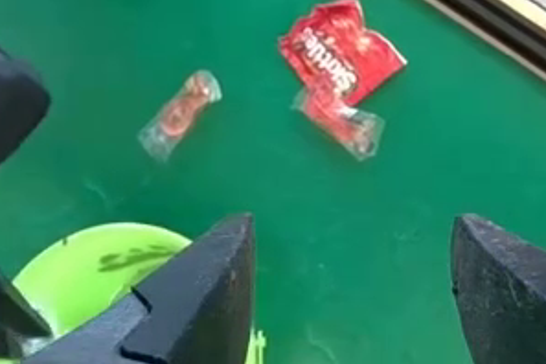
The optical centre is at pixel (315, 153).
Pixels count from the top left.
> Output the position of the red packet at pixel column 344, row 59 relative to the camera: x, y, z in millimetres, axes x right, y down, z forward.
(26, -66, 451)
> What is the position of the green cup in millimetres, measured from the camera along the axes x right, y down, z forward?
(-143, 79, 376)
